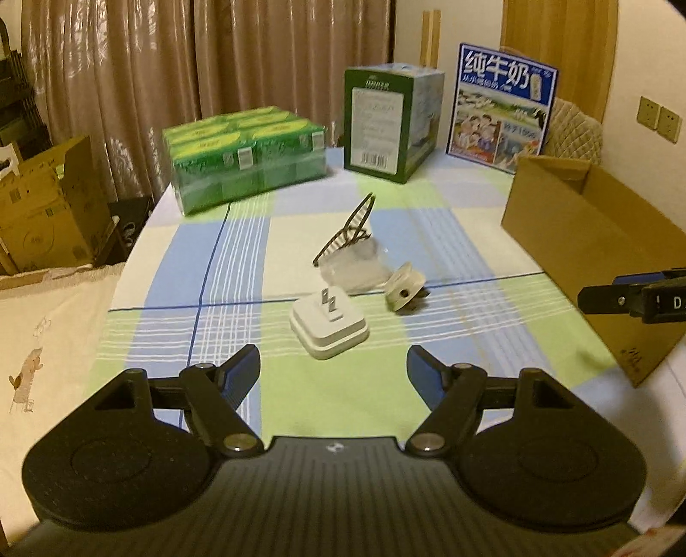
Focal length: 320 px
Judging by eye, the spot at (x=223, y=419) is 6.8 centimetres from the camera.
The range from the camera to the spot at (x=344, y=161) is 59.2 centimetres.
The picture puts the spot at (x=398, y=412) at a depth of 25.0 centimetres.
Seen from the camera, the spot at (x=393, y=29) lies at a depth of 111.5 centimetres.
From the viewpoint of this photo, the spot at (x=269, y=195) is 52.2 centimetres away.
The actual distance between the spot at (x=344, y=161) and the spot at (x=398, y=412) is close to 47.9 centimetres.
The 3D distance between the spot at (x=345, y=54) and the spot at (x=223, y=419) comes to 151.1 centimetres.
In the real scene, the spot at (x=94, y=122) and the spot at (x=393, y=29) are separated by 148.1 centimetres, point to point.
